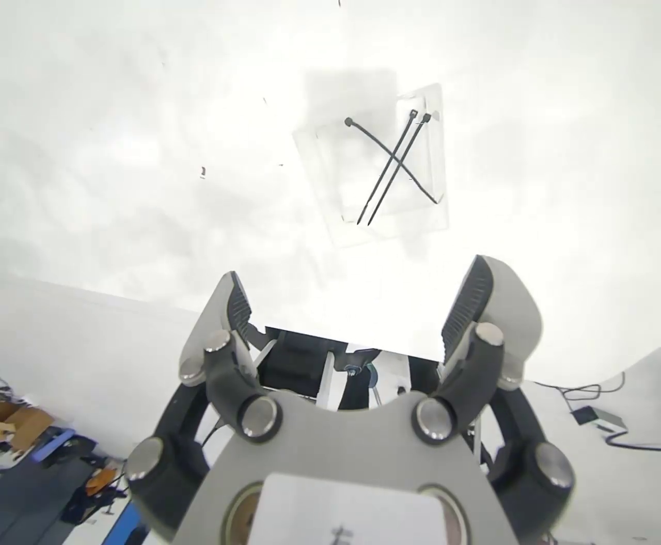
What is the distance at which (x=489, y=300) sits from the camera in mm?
79

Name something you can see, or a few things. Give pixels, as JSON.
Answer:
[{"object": "clear sheet", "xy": [428, 217]}]

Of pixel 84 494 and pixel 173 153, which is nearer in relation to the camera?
pixel 173 153

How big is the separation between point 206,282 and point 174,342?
181.1 centimetres

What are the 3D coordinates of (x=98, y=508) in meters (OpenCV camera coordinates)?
(-3.374, 3.393, 3.004)

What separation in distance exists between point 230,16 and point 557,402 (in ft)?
7.586

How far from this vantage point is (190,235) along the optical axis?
25.9 cm

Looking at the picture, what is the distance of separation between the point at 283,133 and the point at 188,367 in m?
0.178

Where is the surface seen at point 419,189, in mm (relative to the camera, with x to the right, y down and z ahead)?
(60, -58, 202)

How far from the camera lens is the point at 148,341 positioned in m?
1.670

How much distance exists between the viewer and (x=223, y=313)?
0.298 feet

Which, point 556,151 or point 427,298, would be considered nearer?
point 556,151

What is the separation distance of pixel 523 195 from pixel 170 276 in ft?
1.318

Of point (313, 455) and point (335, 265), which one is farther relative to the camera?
point (335, 265)

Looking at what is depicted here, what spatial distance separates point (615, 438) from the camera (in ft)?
5.553

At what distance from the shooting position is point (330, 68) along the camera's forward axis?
0.162 meters

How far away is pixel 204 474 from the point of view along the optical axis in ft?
0.201

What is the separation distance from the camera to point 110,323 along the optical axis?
1591mm
